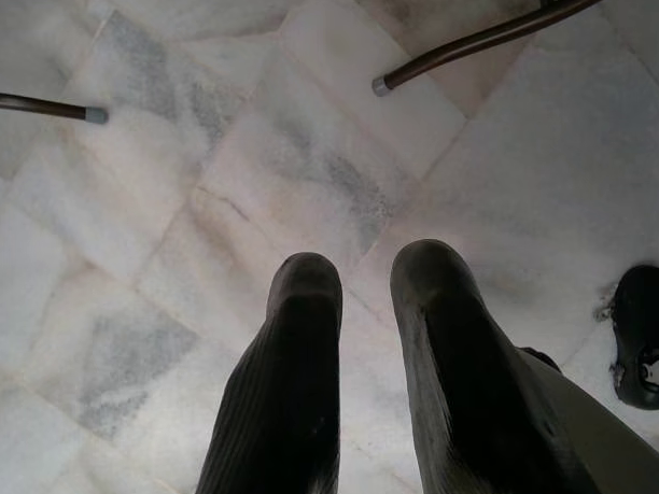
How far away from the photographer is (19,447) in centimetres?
77.5

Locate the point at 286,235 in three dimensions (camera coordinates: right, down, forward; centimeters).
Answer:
(-6.5, -1.8, 67.9)

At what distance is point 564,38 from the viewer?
607 millimetres

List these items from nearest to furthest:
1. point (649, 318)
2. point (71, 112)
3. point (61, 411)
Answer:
point (649, 318) → point (71, 112) → point (61, 411)

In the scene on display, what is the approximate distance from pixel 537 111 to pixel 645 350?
1.190ft

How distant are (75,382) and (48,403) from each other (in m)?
0.066

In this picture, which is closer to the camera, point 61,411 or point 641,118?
point 641,118

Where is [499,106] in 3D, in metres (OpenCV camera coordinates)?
(0.242, -0.202, 0.622)

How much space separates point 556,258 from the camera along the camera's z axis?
2.028ft

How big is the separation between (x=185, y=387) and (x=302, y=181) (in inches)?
15.20

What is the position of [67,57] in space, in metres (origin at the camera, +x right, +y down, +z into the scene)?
(-0.432, -0.312, 0.730)

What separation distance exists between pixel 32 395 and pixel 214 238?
1.434ft

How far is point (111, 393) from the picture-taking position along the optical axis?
741 millimetres

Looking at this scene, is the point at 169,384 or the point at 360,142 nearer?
the point at 360,142

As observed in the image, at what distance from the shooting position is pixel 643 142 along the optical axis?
59.8 cm

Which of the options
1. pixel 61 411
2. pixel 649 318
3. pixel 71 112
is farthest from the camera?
pixel 61 411

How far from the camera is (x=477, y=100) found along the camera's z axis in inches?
24.67

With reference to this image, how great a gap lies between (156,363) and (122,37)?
0.533 metres

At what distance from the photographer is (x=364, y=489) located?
26.74 inches

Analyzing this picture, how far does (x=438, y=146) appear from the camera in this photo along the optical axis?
25.09 inches

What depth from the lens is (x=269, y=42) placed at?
67.5 cm

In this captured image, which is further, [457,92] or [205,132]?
[205,132]

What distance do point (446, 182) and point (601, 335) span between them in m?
0.310
